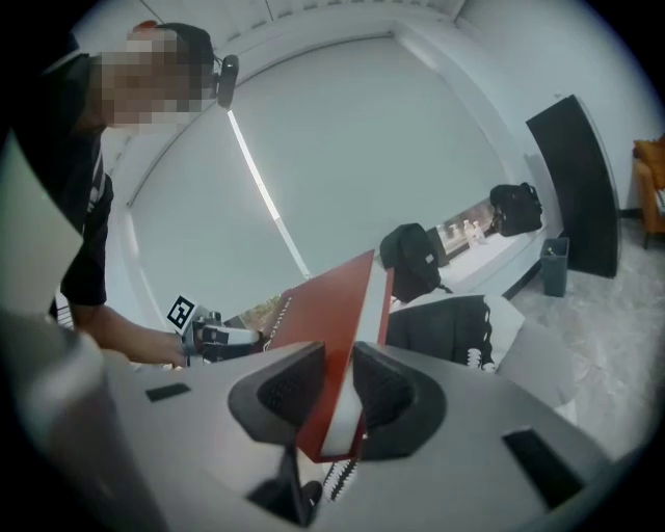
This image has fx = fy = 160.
Quick one: depth of the spot at pixel column 302, row 245, in meters? No need to be exact. 0.95
Range to the spot at pixel column 255, row 291, in meters? No need to be exact. 1.01
Please tell me the depth of the spot at pixel column 251, row 277 as seen from the camera. (in meters) No need to be exact. 0.99
closer one? the spot at pixel column 401, row 331 / the spot at pixel column 215, row 249 spot at pixel column 401, row 331
Is the spot at pixel column 276, row 162 more remote from the camera than the spot at pixel column 198, row 298? No
how far between the spot at pixel column 302, row 245 and the spot at pixel column 276, row 162
(in meters) No need to be exact. 0.58
